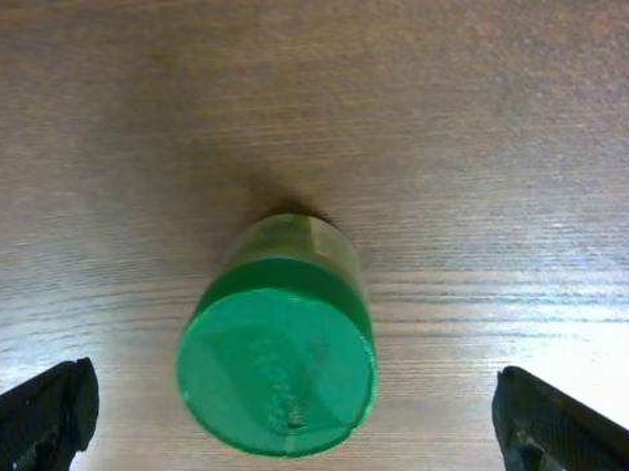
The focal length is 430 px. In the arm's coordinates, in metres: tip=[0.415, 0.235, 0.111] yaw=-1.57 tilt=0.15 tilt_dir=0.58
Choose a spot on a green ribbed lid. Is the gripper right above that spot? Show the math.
Green ribbed lid: at (275, 353)
Going straight down, the gripper lands at: (294, 314)
Error right in the picture ≈ -0.005 m
Error up in the picture ≈ -0.014 m
Picture right, in the arm's axes = (cos(yaw), sin(yaw)) = (cos(-1.57), sin(-1.57)) = (0.001, -1.000)
Picture up, in the arm's axes = (-sin(yaw), cos(yaw)) = (1.000, 0.001)
Move = error right × picture right + error up × picture up = -0.005 × (0.001, -1.000) + (-0.014) × (1.000, 0.001) = (-0.014, 0.005) m
Target = tip + move = (0.415, 0.235) + (-0.014, 0.005) = (0.401, 0.240) m
Length of the move = √((-0.014)² + 0.005²) = 0.015 m
Lined up (within 0.02 m)? 0.015 < 0.02, so yes
